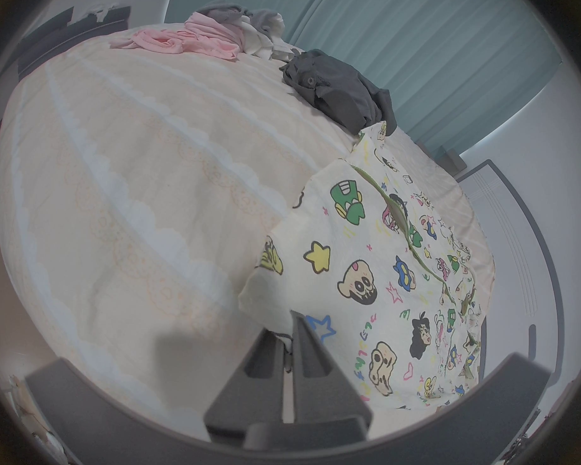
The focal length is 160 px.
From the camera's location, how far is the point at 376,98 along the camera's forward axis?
0.876ft

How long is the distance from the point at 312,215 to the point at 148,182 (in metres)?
0.118

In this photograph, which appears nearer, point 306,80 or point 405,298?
point 405,298

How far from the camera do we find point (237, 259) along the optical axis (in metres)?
0.093

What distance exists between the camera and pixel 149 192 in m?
0.080

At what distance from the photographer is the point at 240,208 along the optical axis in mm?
107

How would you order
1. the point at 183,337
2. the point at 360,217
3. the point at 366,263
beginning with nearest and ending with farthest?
1. the point at 183,337
2. the point at 366,263
3. the point at 360,217

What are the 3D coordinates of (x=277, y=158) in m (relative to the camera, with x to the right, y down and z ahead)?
(-0.012, -0.070, 0.146)

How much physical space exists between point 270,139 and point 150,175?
11.6 centimetres

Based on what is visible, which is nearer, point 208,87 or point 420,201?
point 208,87

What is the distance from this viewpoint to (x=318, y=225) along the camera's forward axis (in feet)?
0.391

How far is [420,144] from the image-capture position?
1131 millimetres

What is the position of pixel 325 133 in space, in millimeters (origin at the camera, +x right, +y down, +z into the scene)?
(52, -143, 212)

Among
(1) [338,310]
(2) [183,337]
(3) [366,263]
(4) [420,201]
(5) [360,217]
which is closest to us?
(2) [183,337]

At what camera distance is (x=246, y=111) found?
6.20 inches

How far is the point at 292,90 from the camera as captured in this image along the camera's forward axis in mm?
240

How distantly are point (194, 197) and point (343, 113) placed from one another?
269 millimetres

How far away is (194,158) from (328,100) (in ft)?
0.785

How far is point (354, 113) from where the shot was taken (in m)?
0.220

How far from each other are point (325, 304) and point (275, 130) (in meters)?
0.178

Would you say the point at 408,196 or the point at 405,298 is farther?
the point at 408,196

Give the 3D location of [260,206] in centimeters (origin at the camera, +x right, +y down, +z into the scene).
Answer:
(-2.2, -1.9, 11.6)

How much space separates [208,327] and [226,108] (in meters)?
0.203
